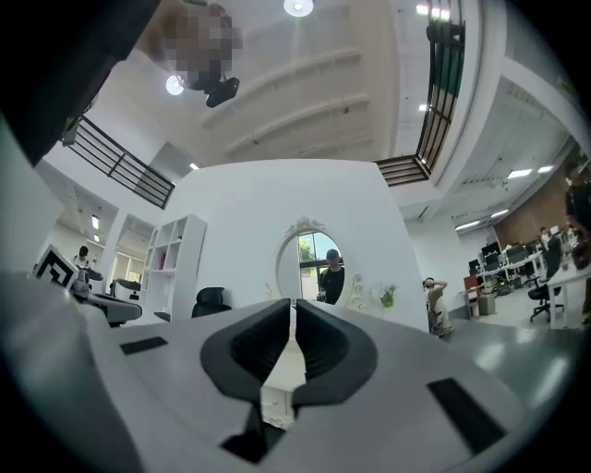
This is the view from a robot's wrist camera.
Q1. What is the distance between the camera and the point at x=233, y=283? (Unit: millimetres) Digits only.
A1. 1084

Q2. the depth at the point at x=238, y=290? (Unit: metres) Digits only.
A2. 1.039

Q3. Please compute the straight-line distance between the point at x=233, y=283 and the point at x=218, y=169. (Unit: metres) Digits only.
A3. 1.919

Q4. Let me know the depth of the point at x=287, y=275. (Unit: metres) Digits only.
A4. 0.956

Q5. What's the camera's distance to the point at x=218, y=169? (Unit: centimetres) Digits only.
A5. 204.2

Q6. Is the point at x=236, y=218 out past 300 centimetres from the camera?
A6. No

